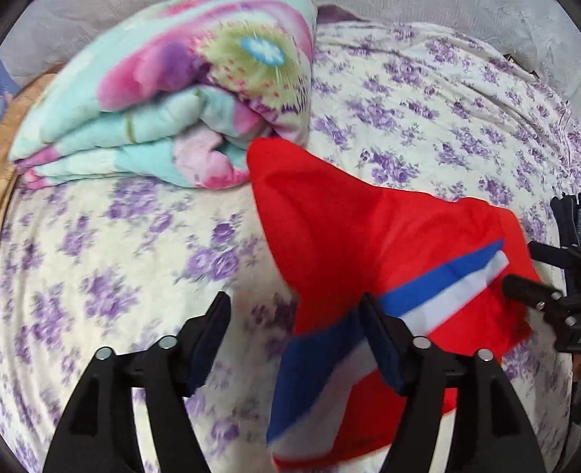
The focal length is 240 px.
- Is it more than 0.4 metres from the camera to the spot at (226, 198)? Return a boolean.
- false
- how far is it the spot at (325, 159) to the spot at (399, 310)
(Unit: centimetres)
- It's about 13.5 centimetres.
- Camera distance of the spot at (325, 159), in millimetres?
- Somewhere near 194 millimetres.
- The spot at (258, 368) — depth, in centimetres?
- I'd estimate 12.4 centimetres.
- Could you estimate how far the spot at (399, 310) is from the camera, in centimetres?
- The spot at (399, 310) sits about 12.9 centimetres away.
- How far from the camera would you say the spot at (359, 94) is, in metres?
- 0.266 metres or so.
